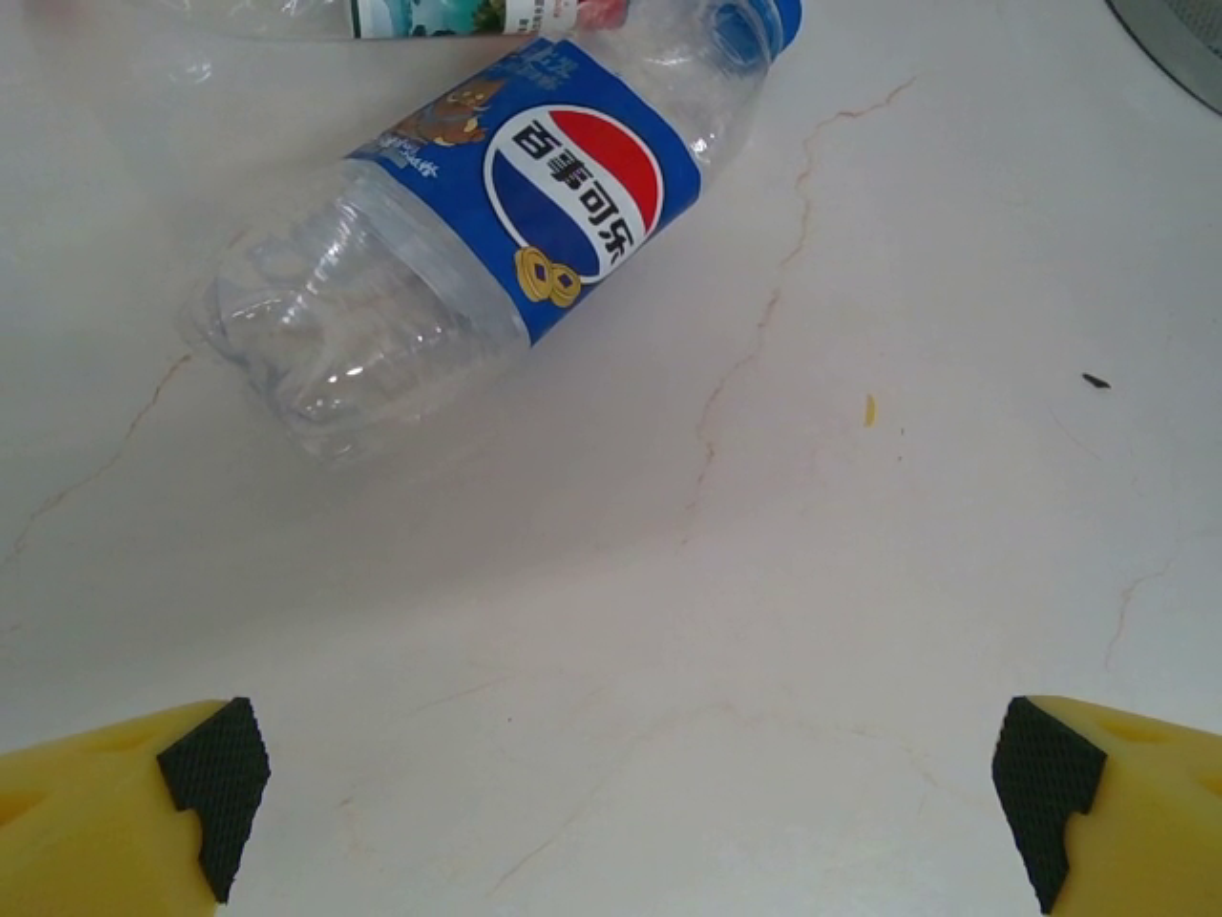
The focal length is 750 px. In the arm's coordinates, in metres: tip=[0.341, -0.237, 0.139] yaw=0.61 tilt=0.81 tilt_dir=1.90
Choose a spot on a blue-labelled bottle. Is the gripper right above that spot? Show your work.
Blue-labelled bottle: at (413, 268)
Going straight down, the gripper lands at: (504, 724)
Offset right in the image ≈ -0.032 m
Offset up in the image ≈ 0.113 m
Image right, in the arm's axes = (cos(yaw), sin(yaw)) = (cos(0.61), sin(0.61)) = (0.820, 0.573)
Image up, in the arm's axes = (-sin(yaw), cos(yaw)) = (-0.573, 0.820)
Move = offset right × image right + offset up × image up = -0.032 × (0.820, 0.573) + 0.113 × (-0.573, 0.820) = (-0.091, 0.074) m
Target = tip + move = (0.341, -0.237) + (-0.091, 0.074) = (0.250, -0.163) m
Distance to move = √((-0.091)² + 0.074²) = 0.117 m
Lined up (within 0.02 m)? 0.117 ≥ 0.02, so no
